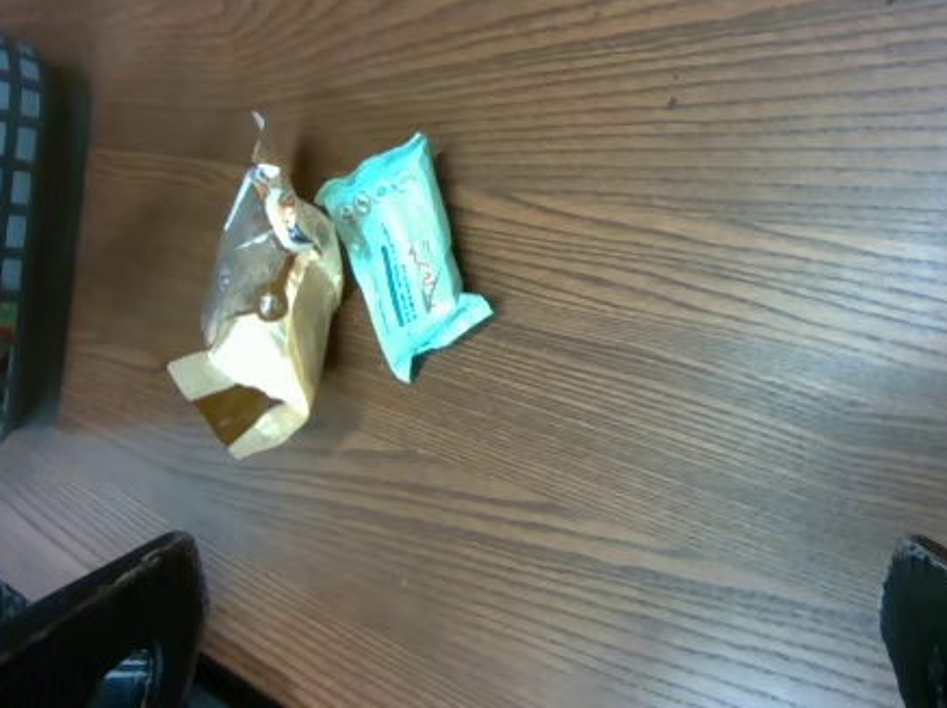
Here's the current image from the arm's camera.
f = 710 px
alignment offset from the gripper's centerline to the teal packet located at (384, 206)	Left 0.09 m, then down 0.04 m.
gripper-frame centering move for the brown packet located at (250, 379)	Left 0.18 m, then down 0.14 m.
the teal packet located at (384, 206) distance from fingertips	0.34 m.
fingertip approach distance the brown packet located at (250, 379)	0.29 m.
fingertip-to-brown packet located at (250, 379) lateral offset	Left 0.18 m.
